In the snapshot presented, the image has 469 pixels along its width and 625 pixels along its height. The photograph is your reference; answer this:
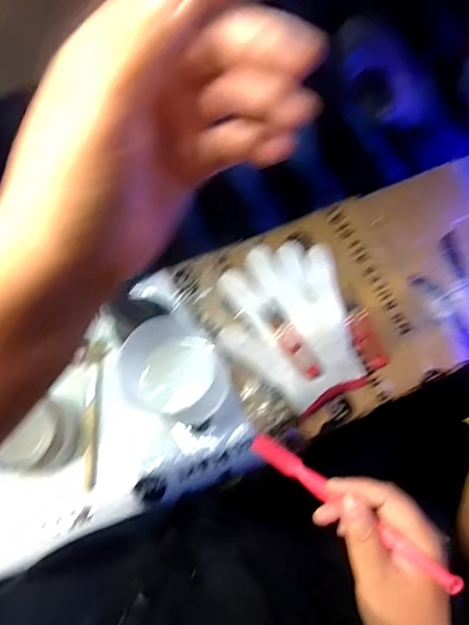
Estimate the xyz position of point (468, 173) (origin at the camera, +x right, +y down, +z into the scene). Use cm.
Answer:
(29.6, -17.5, 59.8)

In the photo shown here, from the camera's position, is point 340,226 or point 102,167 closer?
point 102,167

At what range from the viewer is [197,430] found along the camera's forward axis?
53.8 centimetres

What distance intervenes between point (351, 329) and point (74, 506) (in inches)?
13.87

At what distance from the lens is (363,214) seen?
59.9cm

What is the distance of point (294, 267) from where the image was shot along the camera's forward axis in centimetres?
58.4

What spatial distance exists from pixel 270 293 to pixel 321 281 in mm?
62

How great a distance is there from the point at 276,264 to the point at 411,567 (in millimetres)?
363

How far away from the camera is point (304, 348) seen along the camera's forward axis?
1.799ft

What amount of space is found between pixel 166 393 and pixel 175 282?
0.133 m

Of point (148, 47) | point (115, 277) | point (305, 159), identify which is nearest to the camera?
point (148, 47)

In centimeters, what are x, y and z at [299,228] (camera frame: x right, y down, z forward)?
(8.1, -10.3, 60.2)

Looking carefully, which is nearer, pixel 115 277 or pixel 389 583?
pixel 115 277

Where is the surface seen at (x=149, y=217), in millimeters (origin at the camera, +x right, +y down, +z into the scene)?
(-36, -41, 219)

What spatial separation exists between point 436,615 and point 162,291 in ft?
1.365

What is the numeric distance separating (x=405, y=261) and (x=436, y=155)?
8.12 inches

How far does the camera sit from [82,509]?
0.533m

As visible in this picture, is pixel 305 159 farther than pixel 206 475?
Yes

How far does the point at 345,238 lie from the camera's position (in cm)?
59.1

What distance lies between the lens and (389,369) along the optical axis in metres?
0.533

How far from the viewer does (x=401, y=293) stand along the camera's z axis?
56.0 cm

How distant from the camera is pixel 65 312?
0.729 feet

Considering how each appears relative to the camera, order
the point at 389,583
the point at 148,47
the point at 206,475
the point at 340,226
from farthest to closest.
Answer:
the point at 340,226 > the point at 206,475 > the point at 389,583 > the point at 148,47
